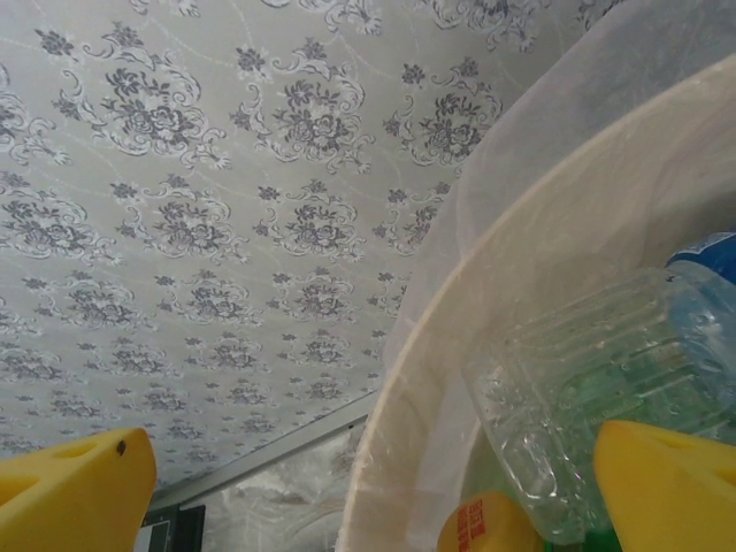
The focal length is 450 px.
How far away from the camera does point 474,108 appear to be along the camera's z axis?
26.8cm

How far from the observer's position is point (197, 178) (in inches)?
10.79

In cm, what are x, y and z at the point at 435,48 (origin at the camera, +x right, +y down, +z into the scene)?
(3.5, -12.1, 23.7)

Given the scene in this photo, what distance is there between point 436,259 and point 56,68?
0.677 feet

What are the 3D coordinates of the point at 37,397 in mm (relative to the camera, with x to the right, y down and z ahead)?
(-323, 118, 432)

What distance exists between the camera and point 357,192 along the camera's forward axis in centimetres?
30.3

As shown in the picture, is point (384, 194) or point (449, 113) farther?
point (384, 194)

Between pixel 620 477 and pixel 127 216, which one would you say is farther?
pixel 127 216

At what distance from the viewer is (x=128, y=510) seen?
0.086 m

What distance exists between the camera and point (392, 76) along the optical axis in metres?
0.244

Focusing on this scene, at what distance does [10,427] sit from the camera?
46.9 cm

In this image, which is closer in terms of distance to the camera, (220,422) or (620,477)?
(620,477)

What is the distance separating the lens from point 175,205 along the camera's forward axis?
0.286m

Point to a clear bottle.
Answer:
(598,391)

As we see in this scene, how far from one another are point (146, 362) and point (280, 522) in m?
0.255

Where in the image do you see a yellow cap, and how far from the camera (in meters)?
(495, 523), 0.136 meters

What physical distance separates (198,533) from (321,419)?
23.9cm

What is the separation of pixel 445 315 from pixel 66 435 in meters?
0.531

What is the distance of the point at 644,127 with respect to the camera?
0.131 meters
